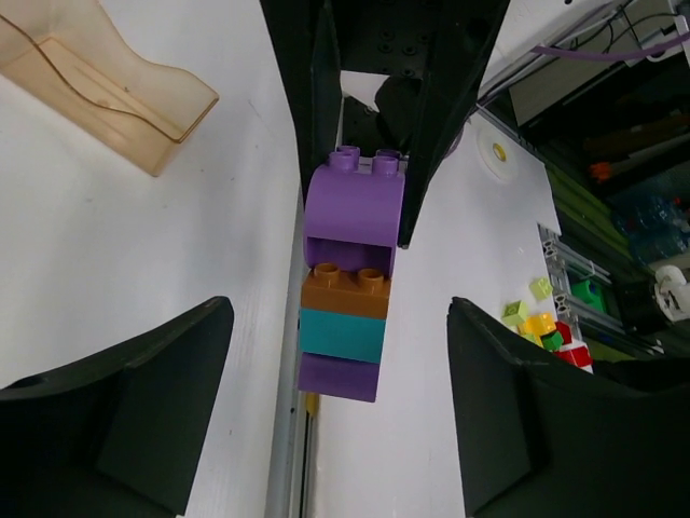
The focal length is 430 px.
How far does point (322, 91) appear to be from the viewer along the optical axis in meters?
0.154

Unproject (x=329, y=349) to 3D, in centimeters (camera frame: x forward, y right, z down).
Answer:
(16.1, -0.6, 3.3)

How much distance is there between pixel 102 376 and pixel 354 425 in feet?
1.248

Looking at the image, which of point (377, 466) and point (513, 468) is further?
point (377, 466)

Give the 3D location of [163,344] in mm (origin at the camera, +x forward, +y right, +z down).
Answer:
(98, -42, 19)

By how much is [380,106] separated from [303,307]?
1.327ft

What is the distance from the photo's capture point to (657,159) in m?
3.669

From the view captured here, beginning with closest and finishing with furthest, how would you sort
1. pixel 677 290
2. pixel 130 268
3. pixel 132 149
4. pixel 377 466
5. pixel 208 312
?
pixel 208 312, pixel 130 268, pixel 132 149, pixel 377 466, pixel 677 290

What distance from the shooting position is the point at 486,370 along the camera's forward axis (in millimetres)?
104

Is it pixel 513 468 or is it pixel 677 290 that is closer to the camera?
pixel 513 468

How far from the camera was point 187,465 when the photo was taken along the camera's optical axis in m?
0.110

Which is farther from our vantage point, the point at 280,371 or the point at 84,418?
the point at 280,371

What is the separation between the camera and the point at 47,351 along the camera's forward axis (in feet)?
0.974

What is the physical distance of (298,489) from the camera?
1.211ft

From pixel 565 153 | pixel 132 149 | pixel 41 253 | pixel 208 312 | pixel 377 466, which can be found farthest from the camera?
pixel 565 153

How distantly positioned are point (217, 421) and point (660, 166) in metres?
4.481

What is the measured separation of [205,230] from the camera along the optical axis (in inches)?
16.08

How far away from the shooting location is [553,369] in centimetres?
8.3

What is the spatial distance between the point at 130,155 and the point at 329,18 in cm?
31.0

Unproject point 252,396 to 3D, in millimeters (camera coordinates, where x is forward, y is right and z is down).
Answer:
(375, -82, 119)

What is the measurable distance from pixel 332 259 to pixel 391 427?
352mm

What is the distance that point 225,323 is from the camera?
0.458ft

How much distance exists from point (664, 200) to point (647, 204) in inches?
5.11
